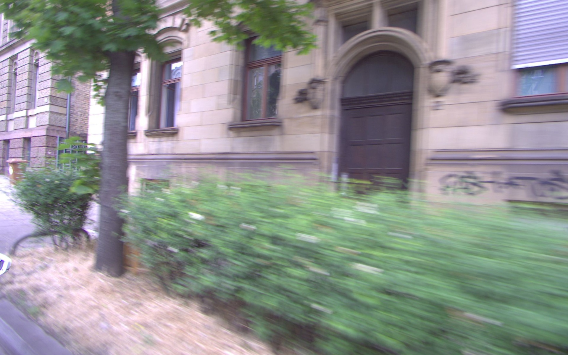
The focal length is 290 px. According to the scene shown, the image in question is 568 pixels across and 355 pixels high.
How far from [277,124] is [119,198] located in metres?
3.32

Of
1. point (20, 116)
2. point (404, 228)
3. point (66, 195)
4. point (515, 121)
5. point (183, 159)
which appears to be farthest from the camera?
point (20, 116)

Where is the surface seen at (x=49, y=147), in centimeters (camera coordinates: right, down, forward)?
(-877, -135, 1085)

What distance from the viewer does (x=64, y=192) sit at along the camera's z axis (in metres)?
3.45

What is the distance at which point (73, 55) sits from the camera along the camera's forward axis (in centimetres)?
283

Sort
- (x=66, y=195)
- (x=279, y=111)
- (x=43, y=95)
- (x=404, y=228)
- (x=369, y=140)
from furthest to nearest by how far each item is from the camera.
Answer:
1. (x=43, y=95)
2. (x=279, y=111)
3. (x=369, y=140)
4. (x=404, y=228)
5. (x=66, y=195)

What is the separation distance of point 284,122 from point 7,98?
49.0ft

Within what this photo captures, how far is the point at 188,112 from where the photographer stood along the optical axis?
22.7 feet

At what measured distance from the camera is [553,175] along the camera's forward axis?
11.2 feet

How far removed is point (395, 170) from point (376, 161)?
338mm

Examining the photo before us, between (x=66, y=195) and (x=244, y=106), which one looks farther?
(x=244, y=106)

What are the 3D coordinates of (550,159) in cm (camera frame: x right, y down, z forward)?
(316, -30, 348)

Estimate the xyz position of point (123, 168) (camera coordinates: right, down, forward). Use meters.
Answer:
(-1.71, -0.17, 3.09)

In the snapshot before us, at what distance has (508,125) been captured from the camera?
3783 millimetres

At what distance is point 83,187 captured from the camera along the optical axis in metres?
3.11

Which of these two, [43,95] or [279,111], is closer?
[279,111]

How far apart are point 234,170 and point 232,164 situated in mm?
149

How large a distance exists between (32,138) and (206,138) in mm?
9526

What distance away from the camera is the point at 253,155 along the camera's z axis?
19.2 feet

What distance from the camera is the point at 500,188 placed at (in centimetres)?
369

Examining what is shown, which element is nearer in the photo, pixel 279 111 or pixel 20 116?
pixel 279 111

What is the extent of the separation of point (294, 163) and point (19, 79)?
1409 cm

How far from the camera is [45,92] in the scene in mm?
11089
